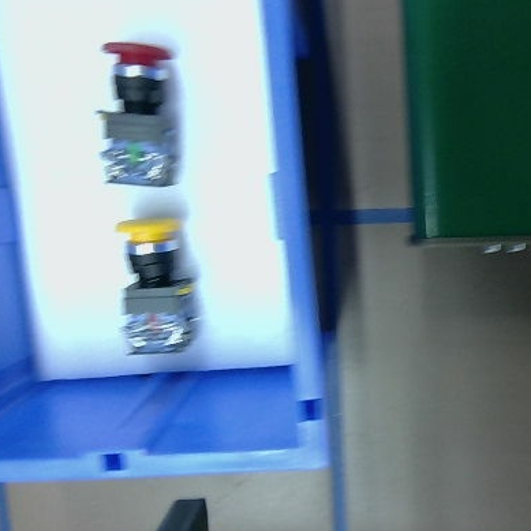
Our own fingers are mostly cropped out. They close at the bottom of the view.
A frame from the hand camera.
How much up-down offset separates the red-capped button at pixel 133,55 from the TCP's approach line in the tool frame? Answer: Jog 15.9 cm up.
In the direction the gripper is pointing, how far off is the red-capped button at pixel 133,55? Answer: 19.8 cm.
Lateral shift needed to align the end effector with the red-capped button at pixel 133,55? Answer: My estimate is 13.5 cm to the left.
